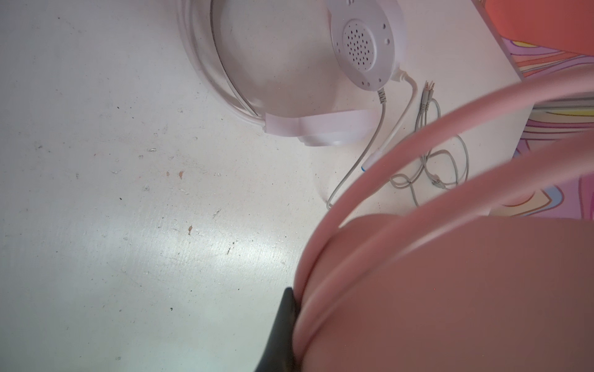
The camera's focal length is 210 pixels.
straight-line distance pixel x=205, y=185 to pixel x=104, y=251 (meters)	0.117
pixel x=266, y=109 camera range (meters)	0.256
pixel x=253, y=156 range from camera (meters)	0.263
pixel x=104, y=251 depth from viewpoint (meters)	0.217
closer: pixel x=278, y=12 or pixel x=99, y=166	pixel x=99, y=166
d(pixel x=278, y=12, pixel x=266, y=109) (meters)	0.100
measured depth of pixel x=261, y=190 (meters)	0.279
